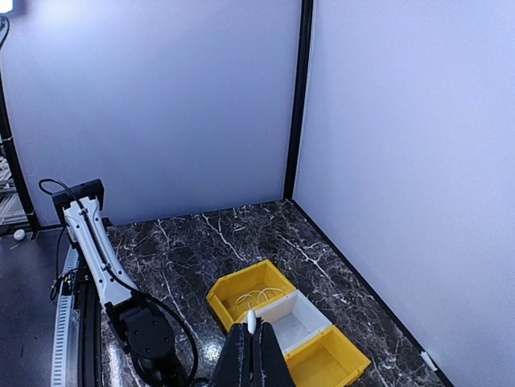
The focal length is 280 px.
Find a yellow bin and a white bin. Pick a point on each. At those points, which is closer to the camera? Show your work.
Yellow bin: pixel (258, 285), depth ≈ 70.4 cm
White bin: pixel (295, 318), depth ≈ 61.8 cm
Depths: 61.8 < 70.4
Closer to the camera: white bin
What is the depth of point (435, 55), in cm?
43.3
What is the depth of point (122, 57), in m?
0.691
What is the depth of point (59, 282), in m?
0.630
